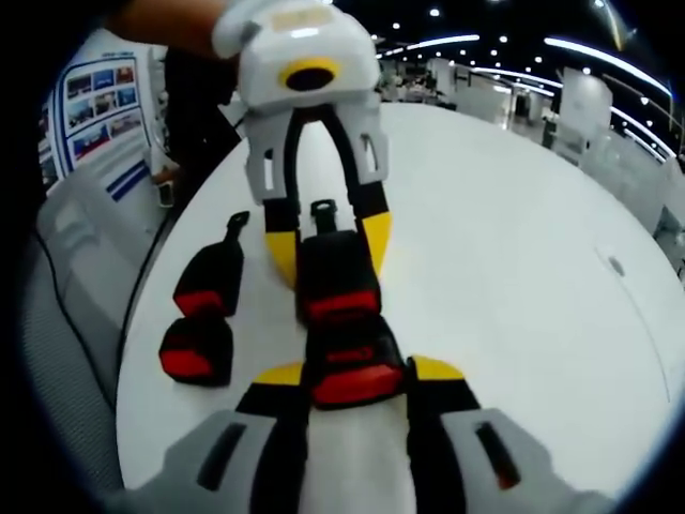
### What's the depth to pixel (369, 222)?
15.7cm

### Where along the depth axis is pixel (470, 265), counting from the camera?
17.9cm

### Under 180cm from the camera, pixel (450, 89)? True or false?
false

### Tell me the distance from the camera to pixel (191, 239).
23.3cm

### Work out how far pixel (429, 99) is from pixel (369, 222).
569.2cm

### What's the distance to pixel (191, 397) from the camera position?
10.4cm

